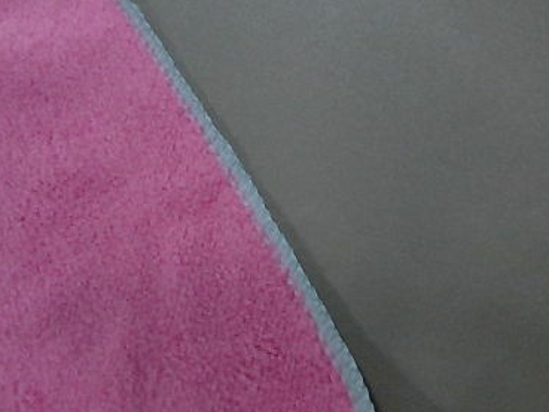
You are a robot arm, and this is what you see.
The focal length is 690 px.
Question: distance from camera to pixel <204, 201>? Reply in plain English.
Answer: Seen from the camera, pixel <204, 201> lies at a depth of 20.5 centimeters.

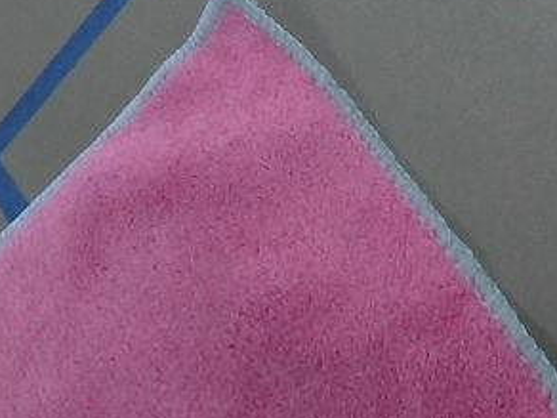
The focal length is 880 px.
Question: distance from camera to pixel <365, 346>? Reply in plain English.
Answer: Seen from the camera, pixel <365, 346> lies at a depth of 23.4 centimeters.

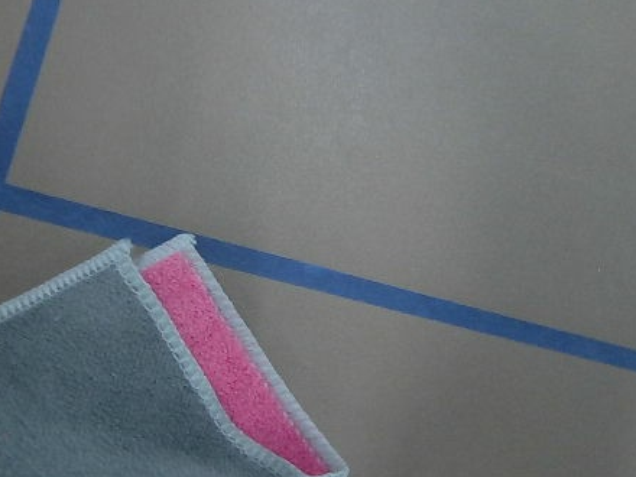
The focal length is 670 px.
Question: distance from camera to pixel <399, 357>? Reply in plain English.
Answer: Seen from the camera, pixel <399, 357> lies at a depth of 28.5 centimeters.

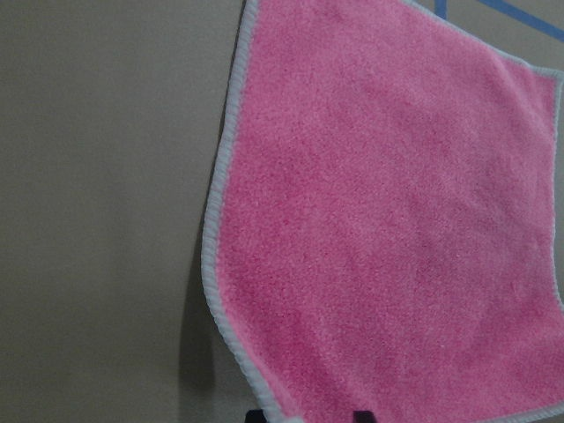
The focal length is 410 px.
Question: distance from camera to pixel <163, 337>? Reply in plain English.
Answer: Seen from the camera, pixel <163, 337> lies at a depth of 16.9 centimeters.

